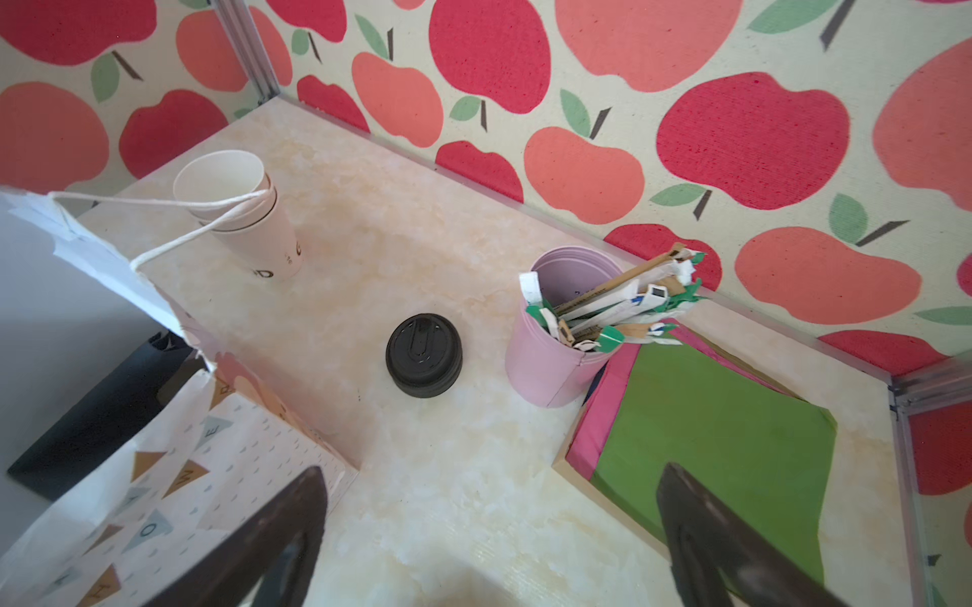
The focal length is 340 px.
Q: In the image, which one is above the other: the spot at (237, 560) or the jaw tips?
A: The jaw tips appear above the spot at (237, 560) in the image.
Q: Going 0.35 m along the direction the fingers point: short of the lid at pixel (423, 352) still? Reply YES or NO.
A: NO
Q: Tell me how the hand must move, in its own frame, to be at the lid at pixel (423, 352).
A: Go 2.9 in to the left, 5.8 in down and 10.0 in forward.
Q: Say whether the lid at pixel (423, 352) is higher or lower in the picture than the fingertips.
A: In the picture, the lid at pixel (423, 352) appears higher than the fingertips.
